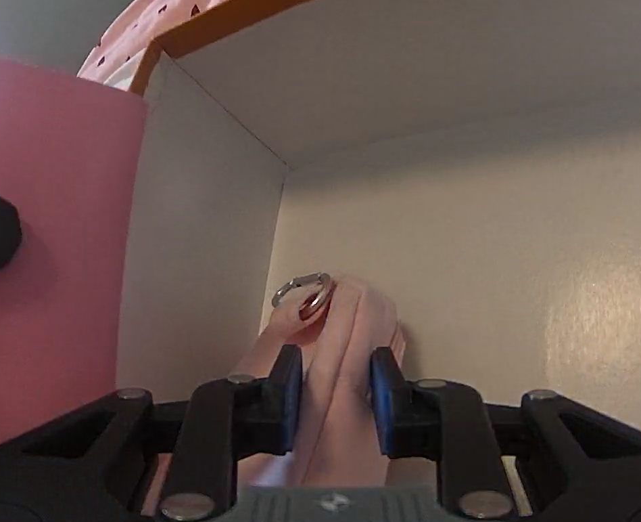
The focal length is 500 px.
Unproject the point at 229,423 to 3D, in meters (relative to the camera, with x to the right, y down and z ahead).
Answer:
(-0.015, 0.027, 0.081)

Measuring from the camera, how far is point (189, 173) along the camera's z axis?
0.733 ft

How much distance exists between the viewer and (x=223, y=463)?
6.9 centimetres

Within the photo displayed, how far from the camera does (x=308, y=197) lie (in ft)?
0.89

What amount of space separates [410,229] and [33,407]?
176 mm

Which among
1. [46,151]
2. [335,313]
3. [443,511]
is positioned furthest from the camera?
[335,313]

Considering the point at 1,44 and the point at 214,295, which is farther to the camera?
the point at 1,44

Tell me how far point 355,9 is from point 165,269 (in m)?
0.13

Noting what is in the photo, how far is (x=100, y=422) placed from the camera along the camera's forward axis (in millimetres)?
79

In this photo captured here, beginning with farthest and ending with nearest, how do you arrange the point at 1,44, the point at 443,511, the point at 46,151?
the point at 1,44, the point at 46,151, the point at 443,511

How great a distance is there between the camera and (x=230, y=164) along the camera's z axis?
0.25 metres

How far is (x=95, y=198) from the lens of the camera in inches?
4.75

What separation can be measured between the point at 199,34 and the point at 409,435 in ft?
0.58

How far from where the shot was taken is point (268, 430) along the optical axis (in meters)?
0.09

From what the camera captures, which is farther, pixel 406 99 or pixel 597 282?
pixel 406 99

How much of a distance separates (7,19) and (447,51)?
1306 millimetres

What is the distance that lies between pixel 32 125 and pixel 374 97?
156 millimetres

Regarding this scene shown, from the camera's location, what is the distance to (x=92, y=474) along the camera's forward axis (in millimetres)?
60

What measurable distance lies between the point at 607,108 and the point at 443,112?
7.9cm

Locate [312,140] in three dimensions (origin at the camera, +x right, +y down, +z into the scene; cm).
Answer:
(-0.5, -6.3, 26.3)

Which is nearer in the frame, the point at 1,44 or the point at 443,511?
the point at 443,511

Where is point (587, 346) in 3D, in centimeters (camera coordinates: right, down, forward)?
(9.9, 3.3, 16.9)

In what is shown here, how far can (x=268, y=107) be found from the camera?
240mm
